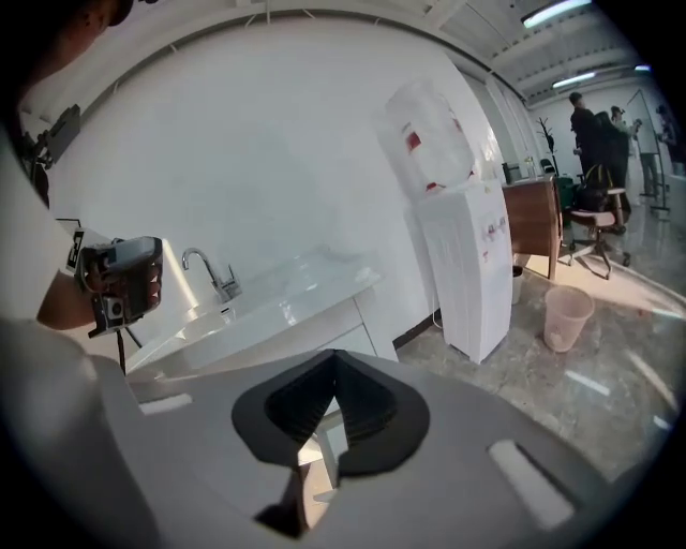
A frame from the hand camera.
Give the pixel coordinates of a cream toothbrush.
not in view
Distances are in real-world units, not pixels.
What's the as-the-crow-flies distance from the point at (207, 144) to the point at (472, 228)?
1225 millimetres
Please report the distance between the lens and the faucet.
595 millimetres
